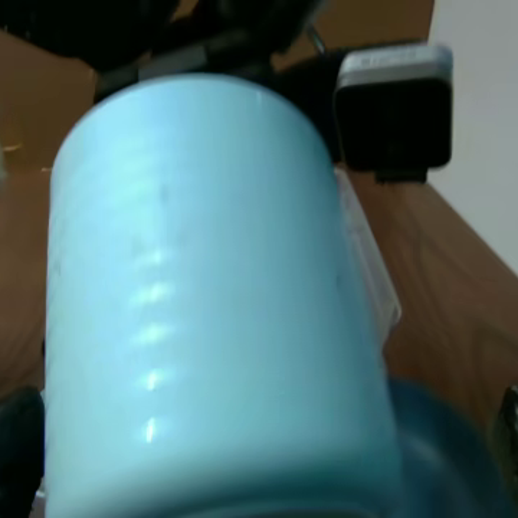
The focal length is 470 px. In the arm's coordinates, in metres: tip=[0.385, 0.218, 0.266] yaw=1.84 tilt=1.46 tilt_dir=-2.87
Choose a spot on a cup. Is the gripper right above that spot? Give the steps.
Cup: at (210, 288)
Where the gripper would land: below the picture
Offset right in the picture ≈ -0.008 m
Offset up in the picture ≈ 0.003 m
Picture right, in the arm's axes = (cos(yaw), sin(yaw)) = (cos(1.84), sin(1.84)) = (-0.266, 0.964)
Picture up, in the arm's axes = (-sin(yaw), cos(yaw)) = (-0.964, -0.266)
Move = offset right × picture right + offset up × picture up = -0.008 × (-0.266, 0.964) + 0.003 × (-0.964, -0.266) = (-0.001, -0.009) m
Goal = tip + move = (0.385, 0.218) + (-0.001, -0.009) = (0.384, 0.209) m
Length of the move = √((-0.001)² + (-0.009)²) = 0.009 m
Lined up (within 0.02 m)? 0.009 < 0.02, so yes
